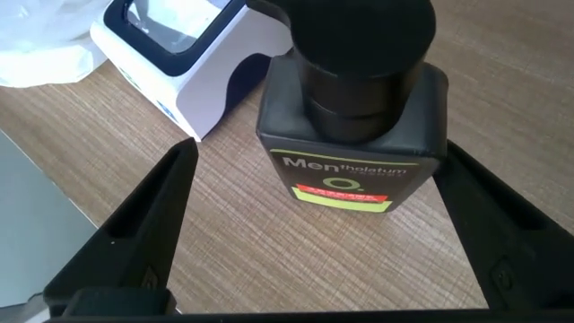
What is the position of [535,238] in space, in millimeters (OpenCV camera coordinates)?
(61, 19, 69)

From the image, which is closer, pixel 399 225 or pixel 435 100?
pixel 435 100

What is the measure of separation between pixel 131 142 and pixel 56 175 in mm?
62

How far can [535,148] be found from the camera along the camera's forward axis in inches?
6.49

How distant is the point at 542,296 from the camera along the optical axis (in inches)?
2.47

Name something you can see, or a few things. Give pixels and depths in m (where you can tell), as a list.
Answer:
- scanner (179, 54): 0.158 m
- bottle (359, 117)

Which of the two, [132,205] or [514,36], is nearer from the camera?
[132,205]

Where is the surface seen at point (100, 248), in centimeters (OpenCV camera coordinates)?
(-4.4, 2.1, 7.0)

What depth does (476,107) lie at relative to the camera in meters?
0.175

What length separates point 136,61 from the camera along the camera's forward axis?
165 mm

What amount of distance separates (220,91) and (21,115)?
0.181 m

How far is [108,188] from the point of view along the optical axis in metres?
0.201

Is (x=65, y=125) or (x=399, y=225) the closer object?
(x=399, y=225)

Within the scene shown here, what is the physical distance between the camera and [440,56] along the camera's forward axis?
0.189 meters

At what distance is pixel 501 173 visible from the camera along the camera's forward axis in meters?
0.164

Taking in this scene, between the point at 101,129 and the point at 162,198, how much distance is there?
0.557 ft

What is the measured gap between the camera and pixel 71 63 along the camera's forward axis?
0.701 ft
